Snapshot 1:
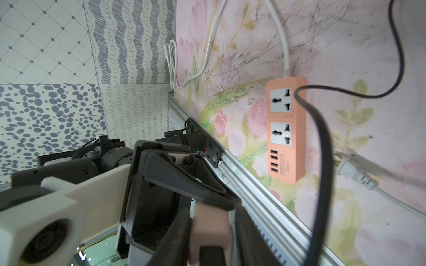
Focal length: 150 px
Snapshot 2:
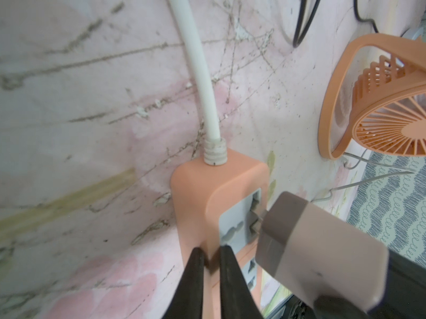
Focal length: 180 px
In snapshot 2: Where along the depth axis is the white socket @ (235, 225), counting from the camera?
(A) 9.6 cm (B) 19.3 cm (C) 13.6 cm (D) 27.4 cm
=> (A)
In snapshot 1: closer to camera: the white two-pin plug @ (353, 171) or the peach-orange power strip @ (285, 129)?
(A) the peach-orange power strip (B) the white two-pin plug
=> (B)
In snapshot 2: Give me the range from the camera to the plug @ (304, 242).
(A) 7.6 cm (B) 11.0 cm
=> (A)
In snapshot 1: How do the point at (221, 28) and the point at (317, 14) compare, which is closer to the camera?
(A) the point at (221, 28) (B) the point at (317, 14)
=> (B)
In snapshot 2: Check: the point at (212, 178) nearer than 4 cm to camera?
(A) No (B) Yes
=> (A)
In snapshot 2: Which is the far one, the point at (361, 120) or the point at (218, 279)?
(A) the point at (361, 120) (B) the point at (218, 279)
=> (A)
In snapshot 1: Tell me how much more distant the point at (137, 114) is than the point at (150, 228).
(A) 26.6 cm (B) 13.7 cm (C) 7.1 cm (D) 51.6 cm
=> (D)
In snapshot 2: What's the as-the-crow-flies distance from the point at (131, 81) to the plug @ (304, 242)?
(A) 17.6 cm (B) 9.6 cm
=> (B)
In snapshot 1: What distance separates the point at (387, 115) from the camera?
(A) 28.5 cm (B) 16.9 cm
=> (B)
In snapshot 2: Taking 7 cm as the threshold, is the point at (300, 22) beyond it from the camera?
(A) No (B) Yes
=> (B)
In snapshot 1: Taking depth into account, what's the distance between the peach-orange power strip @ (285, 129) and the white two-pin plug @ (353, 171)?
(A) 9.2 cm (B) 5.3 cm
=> (A)
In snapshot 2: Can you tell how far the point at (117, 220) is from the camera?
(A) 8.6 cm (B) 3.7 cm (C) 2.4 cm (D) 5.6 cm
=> (A)
